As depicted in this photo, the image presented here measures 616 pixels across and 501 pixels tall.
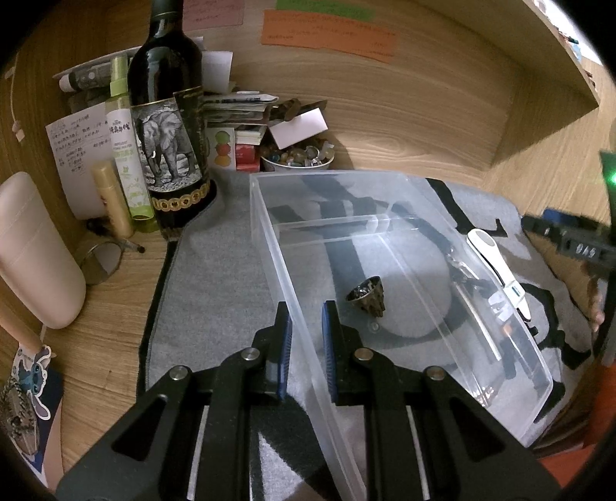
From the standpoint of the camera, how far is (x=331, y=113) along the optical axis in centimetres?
34.2

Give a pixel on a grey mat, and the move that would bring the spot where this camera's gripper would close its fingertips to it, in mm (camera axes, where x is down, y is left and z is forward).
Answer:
[216, 293], offset (4, 81, 65)

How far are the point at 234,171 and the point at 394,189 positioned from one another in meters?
0.194

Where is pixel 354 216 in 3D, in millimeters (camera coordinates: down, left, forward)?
(-37, -53, 262)

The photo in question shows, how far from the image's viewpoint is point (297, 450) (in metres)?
0.115

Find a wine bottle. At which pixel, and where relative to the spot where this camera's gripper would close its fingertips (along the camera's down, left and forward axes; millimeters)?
(169, 127), offset (-134, 113, 20)

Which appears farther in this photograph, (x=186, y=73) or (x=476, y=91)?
(x=476, y=91)

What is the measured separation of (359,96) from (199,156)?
280 millimetres

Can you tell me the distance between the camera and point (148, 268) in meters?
0.215

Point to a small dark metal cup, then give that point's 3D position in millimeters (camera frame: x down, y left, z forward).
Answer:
(368, 296), at (38, -49, 184)

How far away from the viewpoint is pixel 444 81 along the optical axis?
294 millimetres

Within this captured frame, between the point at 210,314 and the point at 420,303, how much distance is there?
0.198 meters

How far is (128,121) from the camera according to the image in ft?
0.513

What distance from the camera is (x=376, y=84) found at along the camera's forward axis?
1.009ft

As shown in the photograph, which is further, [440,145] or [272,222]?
[440,145]

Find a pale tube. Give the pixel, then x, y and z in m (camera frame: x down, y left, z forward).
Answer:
[112, 200], at (-0.056, 0.227, 0.200)

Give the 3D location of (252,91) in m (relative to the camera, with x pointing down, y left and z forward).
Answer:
(-0.208, 0.073, 0.256)

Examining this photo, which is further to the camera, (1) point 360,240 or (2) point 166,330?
(1) point 360,240

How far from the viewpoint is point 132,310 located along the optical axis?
178 mm

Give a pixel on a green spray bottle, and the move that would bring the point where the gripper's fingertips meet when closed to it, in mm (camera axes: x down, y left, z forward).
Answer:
[125, 147], offset (-141, 189, 43)

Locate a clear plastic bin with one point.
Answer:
[501, 308]

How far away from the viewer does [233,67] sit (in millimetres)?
265
